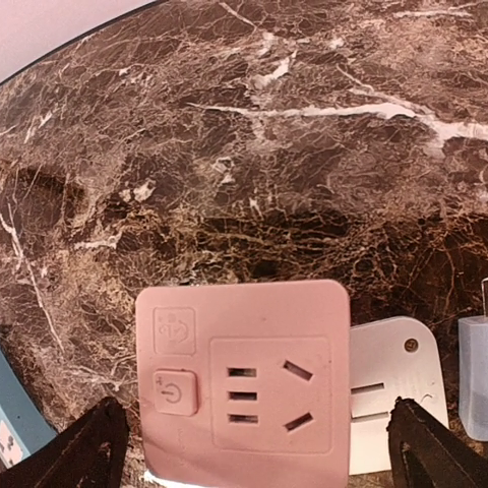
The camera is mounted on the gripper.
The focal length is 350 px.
1. Operator question: how far should I jog the arm left/right and up/down to center on the blue power strip (cm)? Just the number. Count right and up as positive.
-17.3, -11.3
2. How far forward of the tool tip is the blue power strip, along the tool axis (cm)? Just the number.
4.6
3. Is 0.7 centimetres more than the distance from the fingertips to the pink square socket?
nope
